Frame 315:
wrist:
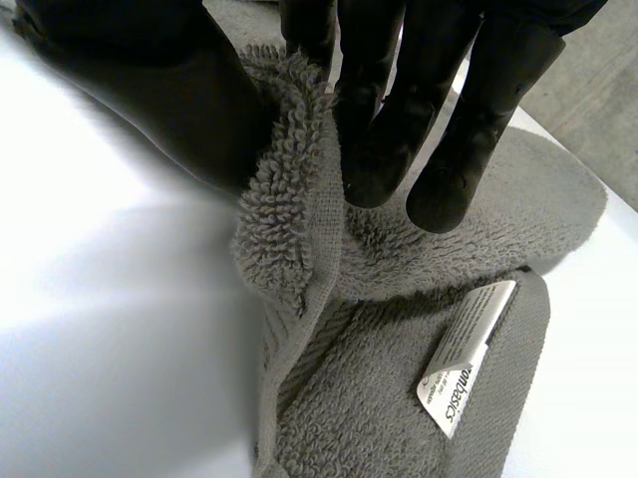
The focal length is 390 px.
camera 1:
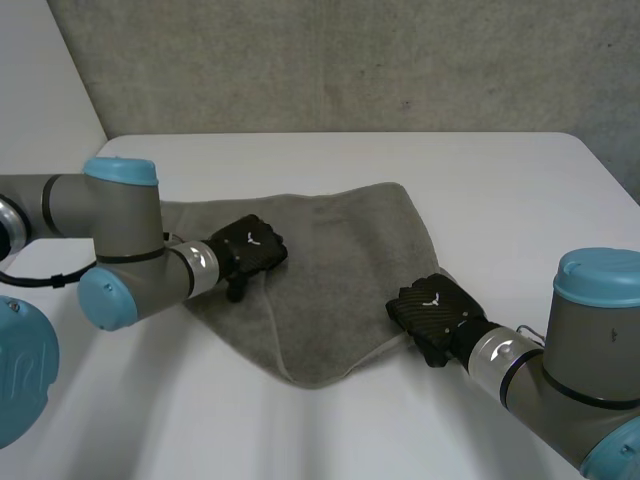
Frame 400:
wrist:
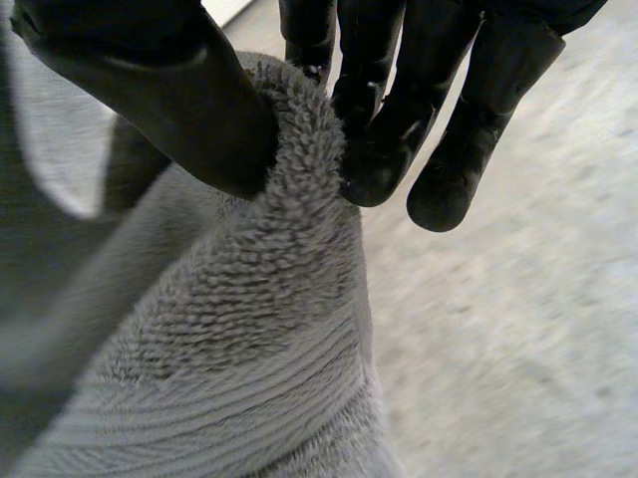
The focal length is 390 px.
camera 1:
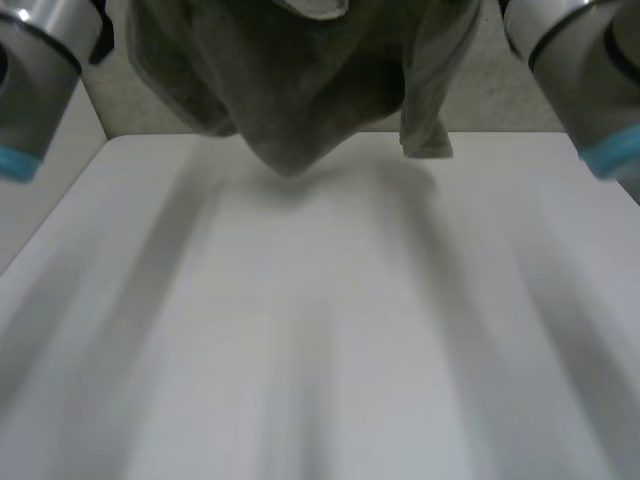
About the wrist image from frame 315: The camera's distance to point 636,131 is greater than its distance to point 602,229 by 8.8 centimetres.
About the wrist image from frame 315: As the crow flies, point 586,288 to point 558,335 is 8.3 centimetres.
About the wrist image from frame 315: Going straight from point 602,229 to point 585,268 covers 10.3 centimetres.
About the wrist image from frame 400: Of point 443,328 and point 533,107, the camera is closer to point 443,328.
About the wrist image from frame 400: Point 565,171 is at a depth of 59.8 centimetres.
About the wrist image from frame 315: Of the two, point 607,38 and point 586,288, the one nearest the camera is point 586,288.
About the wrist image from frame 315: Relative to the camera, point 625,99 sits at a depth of 55.4 centimetres.
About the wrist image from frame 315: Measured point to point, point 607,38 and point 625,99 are 9.3 centimetres apart.
